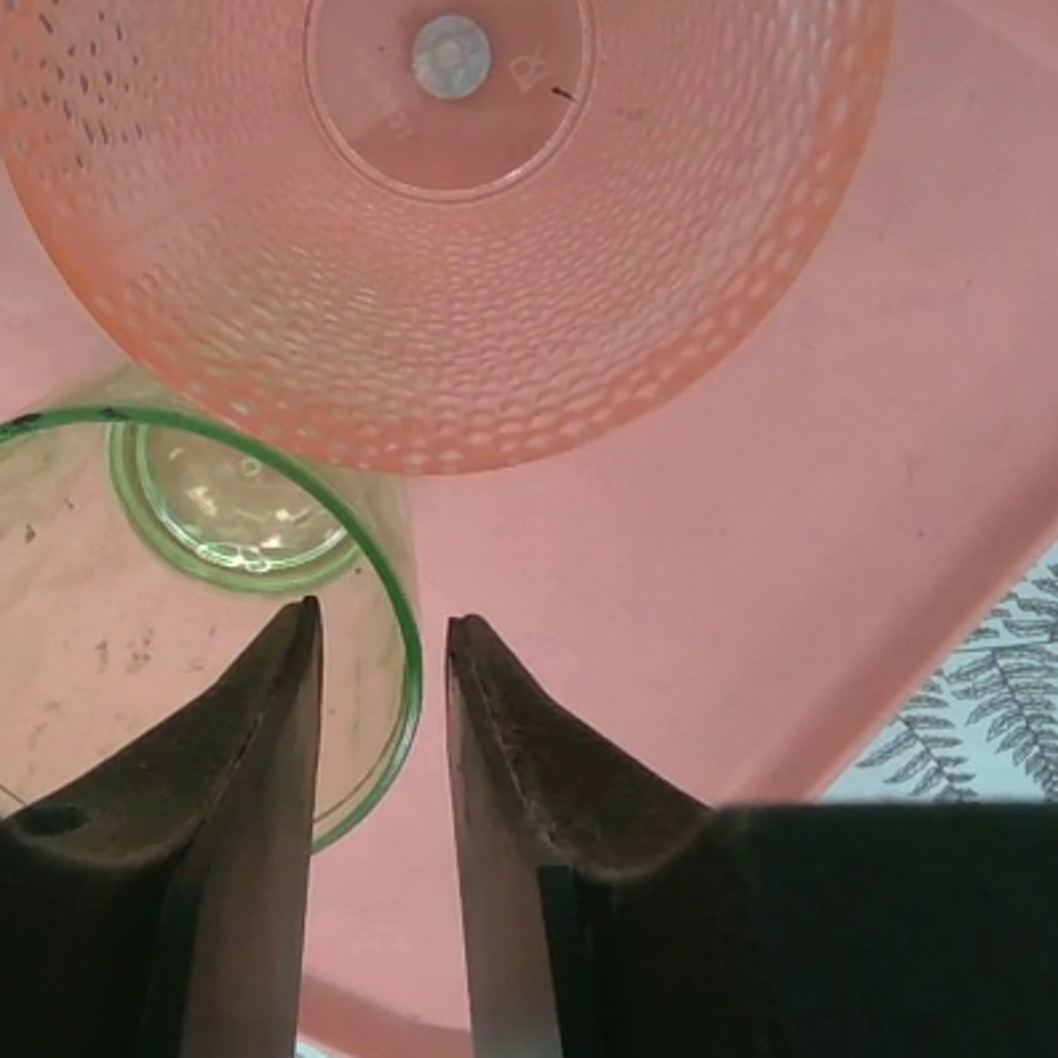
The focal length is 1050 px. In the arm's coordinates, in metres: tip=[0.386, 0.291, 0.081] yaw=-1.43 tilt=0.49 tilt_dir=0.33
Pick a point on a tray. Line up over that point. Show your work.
Tray: pixel (925, 399)
Where the gripper would land: (421, 472)
Error right in the image ≈ 0.093 m
Error up in the image ≈ 0.018 m
Image right, in the arm's axes = (cos(yaw), sin(yaw)) = (cos(-1.43), sin(-1.43)) = (0.140, -0.990)
Image up, in the arm's axes = (-sin(yaw), cos(yaw)) = (0.990, 0.140)
Move = error right · image right + error up · image up = 0.093 · (0.140, -0.990) + 0.018 · (0.990, 0.140) = (0.031, -0.090) m
Target = tip + move = (0.386, 0.291) + (0.031, -0.090) = (0.417, 0.201) m
Distance to move = √(0.031² + (-0.090)²) = 0.095 m
Already lined up (within 0.02 m)? 0.095 ≥ 0.02, so no
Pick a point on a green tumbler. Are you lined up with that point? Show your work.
Green tumbler: pixel (70, 639)
Where the gripper would land: (421, 472)
Error right in the image ≈ -0.056 m
Error up in the image ≈ -0.015 m
Image right, in the arm's axes = (cos(yaw), sin(yaw)) = (cos(-1.43), sin(-1.43)) = (0.140, -0.990)
Image up, in the arm's axes = (-sin(yaw), cos(yaw)) = (0.990, 0.140)
Move = error right · image right + error up · image up = -0.056 · (0.140, -0.990) + (-0.015) · (0.990, 0.140) = (-0.023, 0.053) m
Target = tip + move = (0.386, 0.291) + (-0.023, 0.053) = (0.363, 0.344) m
Distance to move = √((-0.023)² + 0.053²) = 0.058 m
Lined up (within 0.02 m)? 0.058 ≥ 0.02, so no
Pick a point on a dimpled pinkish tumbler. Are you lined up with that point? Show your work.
Dimpled pinkish tumbler: pixel (447, 132)
Where the gripper would land: (421, 472)
Error right in the image ≈ 0.004 m
Error up in the image ≈ 0.064 m
Image right, in the arm's axes = (cos(yaw), sin(yaw)) = (cos(-1.43), sin(-1.43)) = (0.140, -0.990)
Image up, in the arm's axes = (-sin(yaw), cos(yaw)) = (0.990, 0.140)
Move = error right · image right + error up · image up = 0.004 · (0.140, -0.990) + 0.064 · (0.990, 0.140) = (0.064, 0.005) m
Target = tip + move = (0.386, 0.291) + (0.064, 0.005) = (0.450, 0.296) m
Distance to move = √(0.064² + 0.005²) = 0.064 m
Lined up (within 0.02 m)? 0.064 ≥ 0.02, so no
